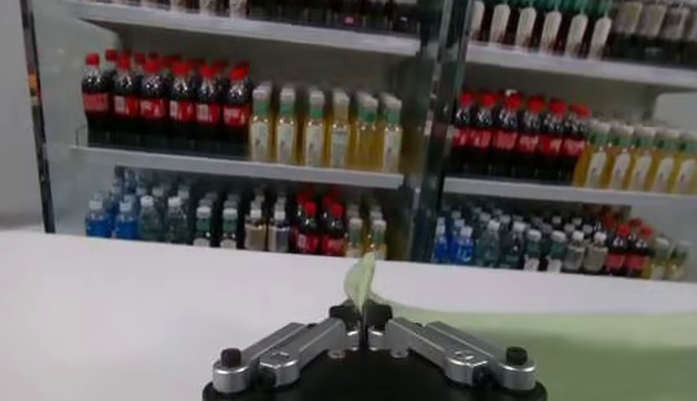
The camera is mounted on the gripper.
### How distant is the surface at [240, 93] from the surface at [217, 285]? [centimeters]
81.6

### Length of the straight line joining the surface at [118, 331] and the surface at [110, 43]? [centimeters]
129.0

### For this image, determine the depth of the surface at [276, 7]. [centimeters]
110.5

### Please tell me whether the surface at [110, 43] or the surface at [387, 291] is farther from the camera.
surface at [110, 43]

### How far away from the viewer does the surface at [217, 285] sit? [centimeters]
41.2

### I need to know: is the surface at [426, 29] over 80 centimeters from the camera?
yes

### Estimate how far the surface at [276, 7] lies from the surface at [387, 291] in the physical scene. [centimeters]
92.2

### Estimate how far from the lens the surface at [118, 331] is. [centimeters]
33.5

